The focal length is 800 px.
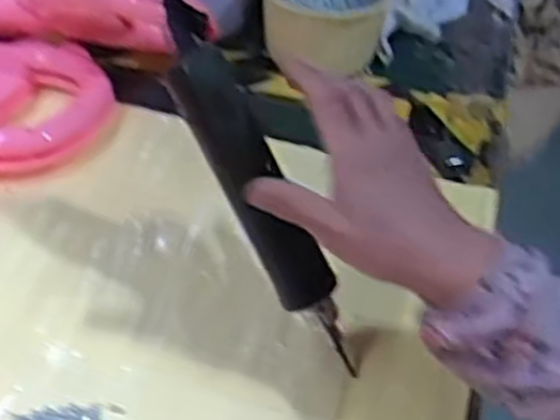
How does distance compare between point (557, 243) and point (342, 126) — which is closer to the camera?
point (342, 126)

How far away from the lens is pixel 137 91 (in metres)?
0.825

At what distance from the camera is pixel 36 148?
2.255 ft

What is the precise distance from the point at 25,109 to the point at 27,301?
24.0 centimetres

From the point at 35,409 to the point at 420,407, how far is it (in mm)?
262

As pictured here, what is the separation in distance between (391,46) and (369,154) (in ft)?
1.387

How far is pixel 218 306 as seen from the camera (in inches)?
23.73

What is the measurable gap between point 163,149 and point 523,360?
374 millimetres

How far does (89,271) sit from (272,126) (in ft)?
0.724

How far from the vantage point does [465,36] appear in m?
0.898

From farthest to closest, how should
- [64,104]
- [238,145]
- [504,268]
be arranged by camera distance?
1. [64,104]
2. [238,145]
3. [504,268]

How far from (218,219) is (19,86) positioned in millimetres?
255

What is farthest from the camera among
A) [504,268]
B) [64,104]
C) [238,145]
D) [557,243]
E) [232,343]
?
[557,243]

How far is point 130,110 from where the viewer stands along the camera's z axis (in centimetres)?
73.7

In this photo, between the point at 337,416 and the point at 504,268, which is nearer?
the point at 504,268

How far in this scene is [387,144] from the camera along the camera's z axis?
47.8 cm

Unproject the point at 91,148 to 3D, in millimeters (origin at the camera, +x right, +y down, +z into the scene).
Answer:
(-166, -54, 701)

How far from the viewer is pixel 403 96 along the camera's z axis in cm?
78.9

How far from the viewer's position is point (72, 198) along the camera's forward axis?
68.4 centimetres

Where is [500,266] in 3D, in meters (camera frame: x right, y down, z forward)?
(0.123, 0.031, 0.448)

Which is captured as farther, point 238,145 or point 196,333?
point 196,333

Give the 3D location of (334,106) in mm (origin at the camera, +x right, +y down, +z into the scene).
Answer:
(32, -61, 473)

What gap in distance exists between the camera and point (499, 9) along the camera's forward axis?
3.075ft
